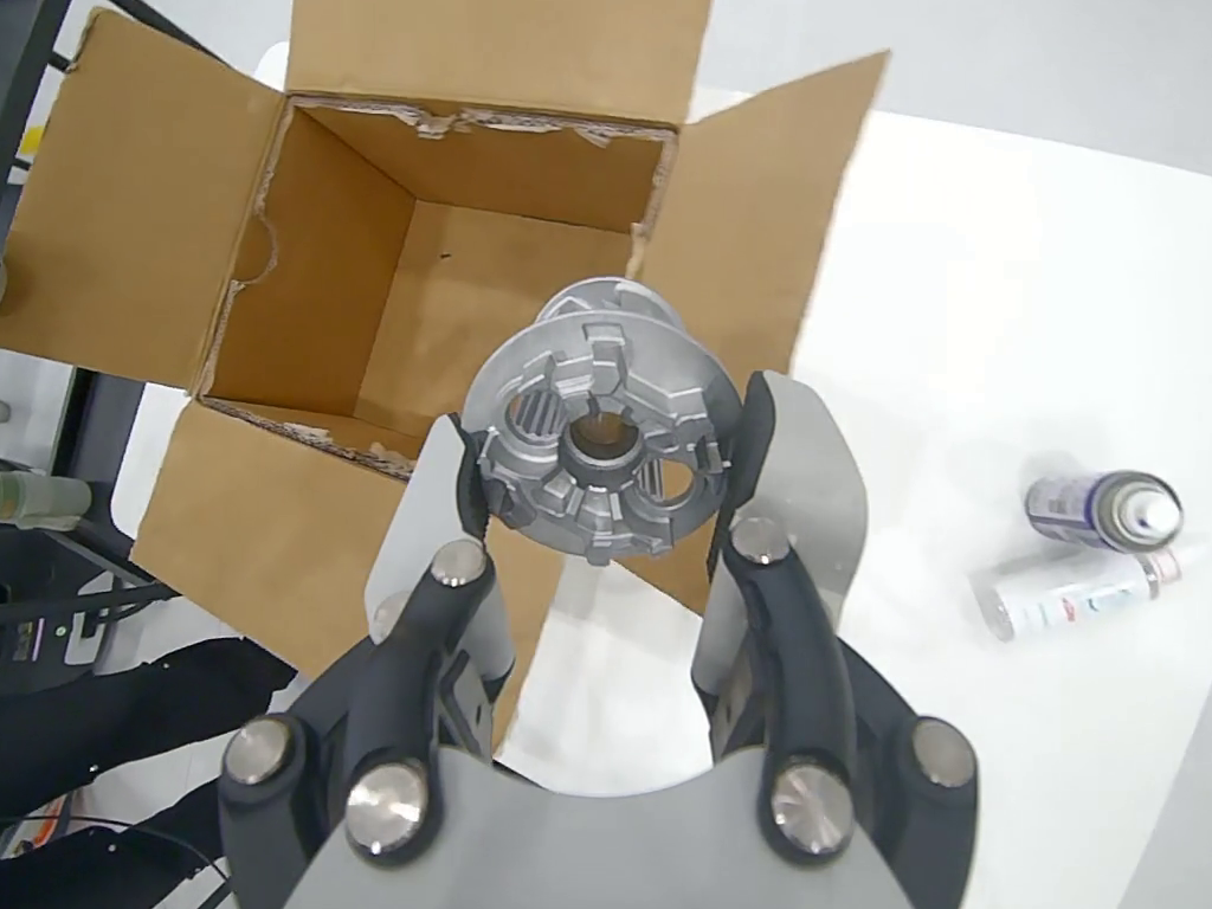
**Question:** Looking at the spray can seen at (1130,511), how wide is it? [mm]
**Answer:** 40

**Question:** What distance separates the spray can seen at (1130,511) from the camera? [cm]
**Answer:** 27.9

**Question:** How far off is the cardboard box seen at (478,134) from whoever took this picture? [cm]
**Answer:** 38.5

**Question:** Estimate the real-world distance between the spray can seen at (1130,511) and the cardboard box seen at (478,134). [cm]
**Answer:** 44.0

